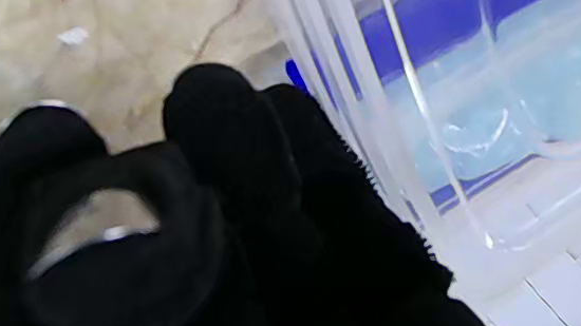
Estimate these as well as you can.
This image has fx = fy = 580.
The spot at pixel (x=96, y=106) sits 22.2 cm from the camera.
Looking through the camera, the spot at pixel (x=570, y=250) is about 51.5 cm away.
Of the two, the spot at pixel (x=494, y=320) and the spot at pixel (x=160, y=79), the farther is the spot at pixel (x=494, y=320).
